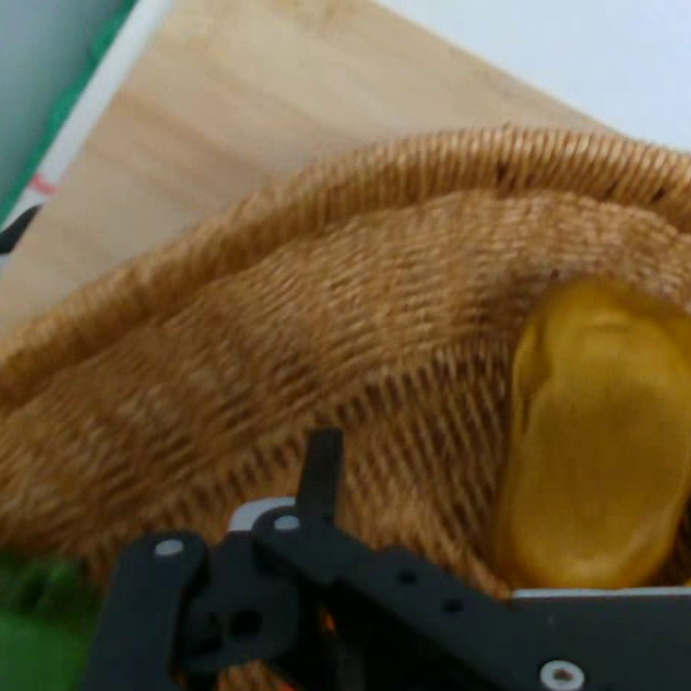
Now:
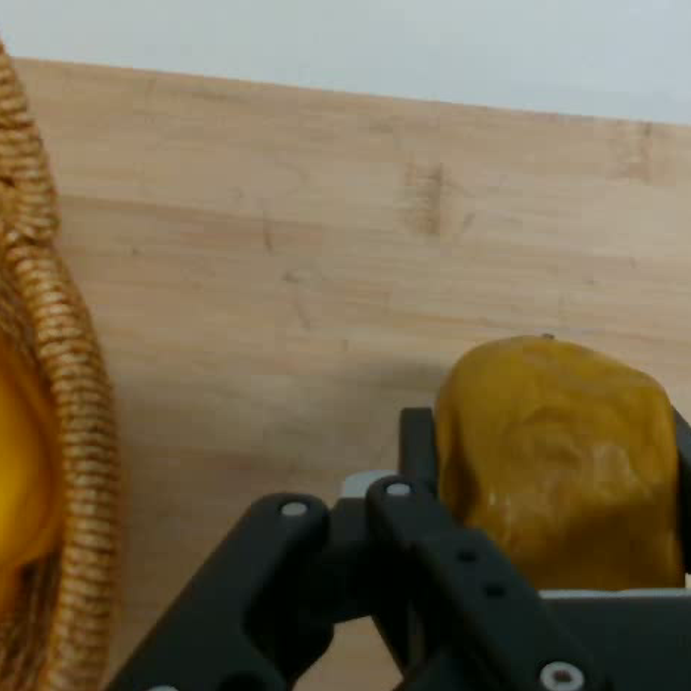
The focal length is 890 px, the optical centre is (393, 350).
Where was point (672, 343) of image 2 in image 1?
out of view
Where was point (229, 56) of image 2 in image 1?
out of view
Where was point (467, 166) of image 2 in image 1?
out of view
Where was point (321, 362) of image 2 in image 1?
out of view
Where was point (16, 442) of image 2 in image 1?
out of view
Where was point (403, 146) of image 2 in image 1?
out of view
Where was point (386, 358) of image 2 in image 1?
out of view
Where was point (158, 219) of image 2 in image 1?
out of view
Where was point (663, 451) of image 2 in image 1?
moved
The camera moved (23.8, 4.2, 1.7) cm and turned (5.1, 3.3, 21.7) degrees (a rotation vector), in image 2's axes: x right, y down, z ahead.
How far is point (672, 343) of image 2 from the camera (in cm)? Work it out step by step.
Same point in image 1: out of view, so can't triangulate
Depth by eye ≈ 26.6 cm
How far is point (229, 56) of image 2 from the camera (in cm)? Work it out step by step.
Same point in image 1: out of view, so can't triangulate
Depth by eye ≈ 29.7 cm
